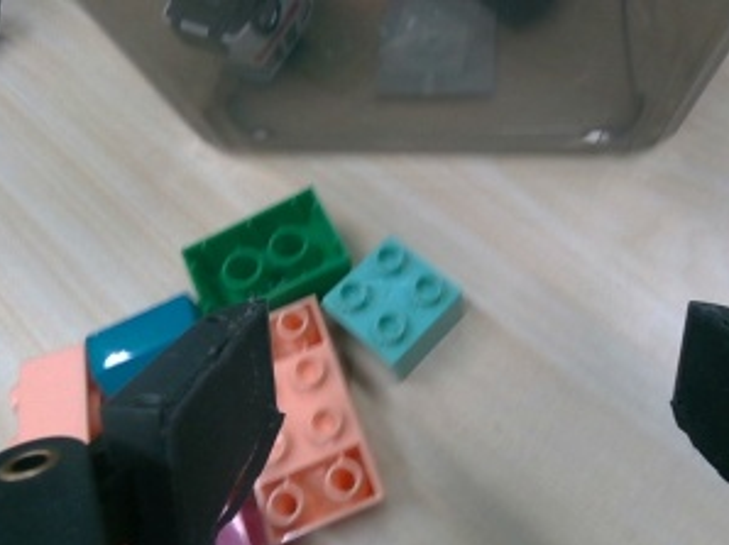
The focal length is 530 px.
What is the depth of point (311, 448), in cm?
14.5
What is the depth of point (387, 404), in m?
0.169
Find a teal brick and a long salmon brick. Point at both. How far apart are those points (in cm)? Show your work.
Teal brick: at (395, 301), depth ≈ 16.3 cm
Long salmon brick: at (319, 428), depth ≈ 14.7 cm
Difference across the image ≈ 4.0 cm
Depth difference = 16.3 - 14.7 = 1.6 cm
Distance = sqrt(difference across the image^2 + depth difference^2) = sqrt(4.0^2 + 1.6^2) = 4.3 cm
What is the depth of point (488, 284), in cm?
18.4
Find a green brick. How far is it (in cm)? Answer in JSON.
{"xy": [267, 255], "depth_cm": 17.8}
